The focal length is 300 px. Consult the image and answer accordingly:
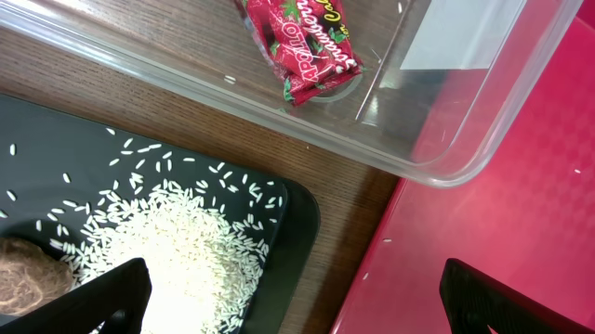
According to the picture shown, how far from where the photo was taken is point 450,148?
0.373 feet

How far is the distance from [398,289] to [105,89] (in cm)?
24.6

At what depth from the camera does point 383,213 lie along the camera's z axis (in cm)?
22.3

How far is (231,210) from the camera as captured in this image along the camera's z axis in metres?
0.194

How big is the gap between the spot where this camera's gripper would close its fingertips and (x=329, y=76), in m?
0.105

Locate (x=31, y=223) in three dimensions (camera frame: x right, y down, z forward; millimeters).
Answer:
(-152, 31, 169)

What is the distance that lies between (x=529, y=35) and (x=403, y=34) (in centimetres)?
9.5

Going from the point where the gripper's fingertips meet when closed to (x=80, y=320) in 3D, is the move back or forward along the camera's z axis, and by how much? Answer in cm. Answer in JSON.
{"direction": "back", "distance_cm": 2.9}

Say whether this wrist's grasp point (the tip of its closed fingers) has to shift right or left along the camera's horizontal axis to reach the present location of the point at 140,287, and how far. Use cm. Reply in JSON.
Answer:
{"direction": "left", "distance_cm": 4.7}

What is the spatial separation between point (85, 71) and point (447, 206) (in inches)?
9.97

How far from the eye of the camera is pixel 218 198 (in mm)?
190

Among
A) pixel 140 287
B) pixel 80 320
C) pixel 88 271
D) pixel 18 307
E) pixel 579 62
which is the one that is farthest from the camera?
pixel 579 62

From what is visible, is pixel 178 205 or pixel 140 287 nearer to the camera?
pixel 140 287

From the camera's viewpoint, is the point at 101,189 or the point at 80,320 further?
the point at 101,189

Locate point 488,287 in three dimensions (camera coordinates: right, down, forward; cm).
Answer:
(4.7, 2.9, 7.3)

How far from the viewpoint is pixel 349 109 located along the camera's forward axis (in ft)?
0.644

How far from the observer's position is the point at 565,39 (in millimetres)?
218

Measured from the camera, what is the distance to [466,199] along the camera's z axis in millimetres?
233

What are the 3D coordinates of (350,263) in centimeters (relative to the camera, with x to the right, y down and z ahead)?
(3.9, 7.3, 22.8)

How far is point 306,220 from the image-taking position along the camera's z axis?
20.7 centimetres

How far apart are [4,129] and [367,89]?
205 mm

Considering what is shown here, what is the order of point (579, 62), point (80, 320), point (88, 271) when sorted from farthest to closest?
point (579, 62) → point (88, 271) → point (80, 320)

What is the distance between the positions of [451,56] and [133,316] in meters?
0.158

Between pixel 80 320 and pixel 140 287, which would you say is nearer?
pixel 80 320

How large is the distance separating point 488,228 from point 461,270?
196 mm

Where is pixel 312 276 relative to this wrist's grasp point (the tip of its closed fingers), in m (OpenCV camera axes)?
(0.012, 0.046, 0.128)

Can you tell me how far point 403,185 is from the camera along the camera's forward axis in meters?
0.219
